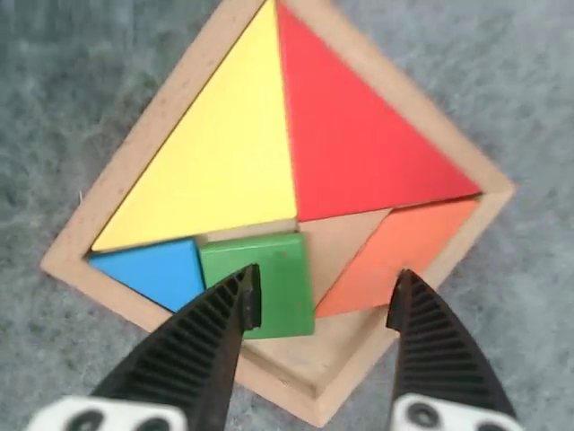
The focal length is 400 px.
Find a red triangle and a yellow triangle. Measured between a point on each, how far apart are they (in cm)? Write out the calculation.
Red triangle: at (361, 161), depth: about 14.0 cm
Yellow triangle: at (218, 175), depth: about 13.6 cm
Difference across the image: about 4.9 cm
Depth difference = 14.0 - 13.6 = 0.4 cm
Straight-line distance = sqrt(difference across the image^2 + depth difference^2) = sqrt(4.9^2 + 0.4^2) = 4.9 cm
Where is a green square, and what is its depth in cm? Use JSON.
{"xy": [288, 309], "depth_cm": 14.6}
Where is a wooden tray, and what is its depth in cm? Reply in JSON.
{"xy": [306, 374], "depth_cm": 16.2}
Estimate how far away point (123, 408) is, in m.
0.073
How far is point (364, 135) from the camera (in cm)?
13.9
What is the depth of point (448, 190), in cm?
14.8
